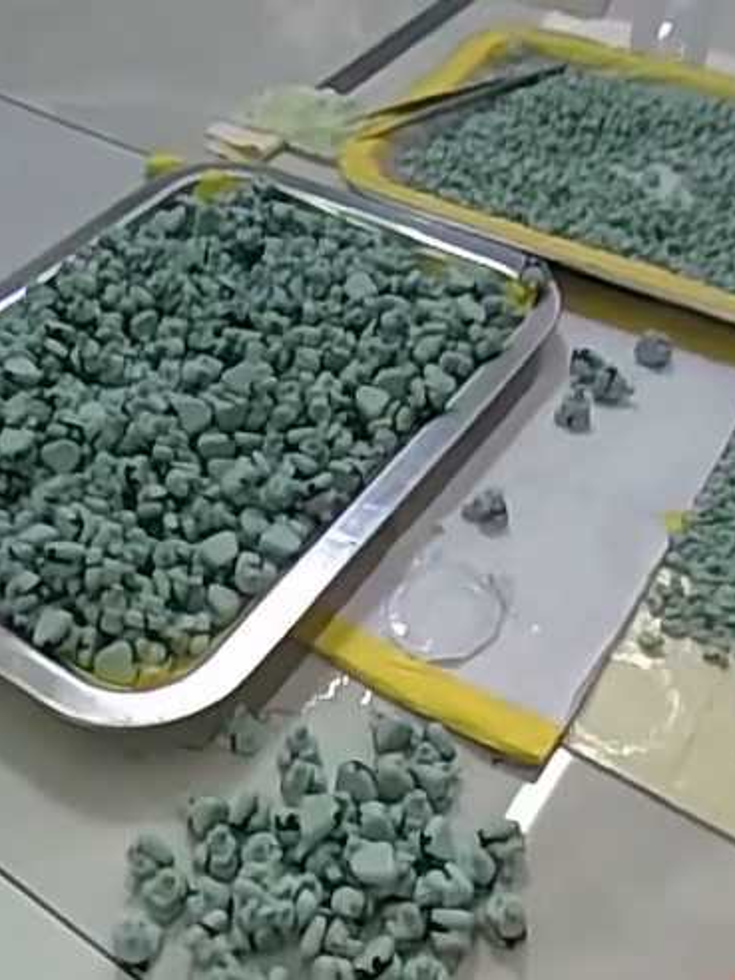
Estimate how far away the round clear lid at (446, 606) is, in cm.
35.6
